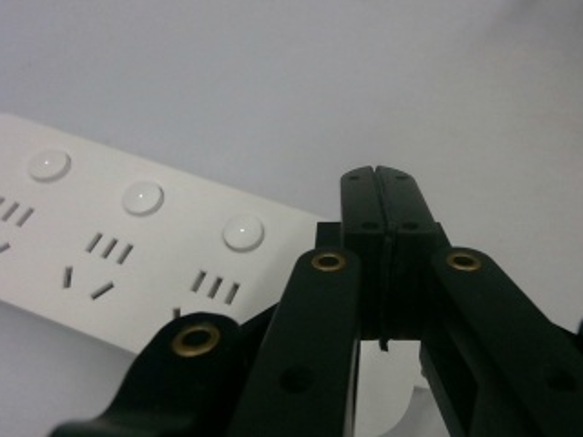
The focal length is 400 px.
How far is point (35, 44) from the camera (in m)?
0.231
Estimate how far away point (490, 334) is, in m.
0.058
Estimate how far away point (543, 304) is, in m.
0.172
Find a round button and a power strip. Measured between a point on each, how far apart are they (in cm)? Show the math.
Round button: pixel (243, 232), depth ≈ 14.7 cm
Power strip: pixel (117, 244), depth ≈ 14.3 cm
Difference in the image plane ≈ 4.5 cm
Depth difference = 14.7 − 14.3 = 0.4 cm
Total distance = √(difference in the image plane² + depth difference²) = √(4.5² + 0.4²) = 4.5 cm
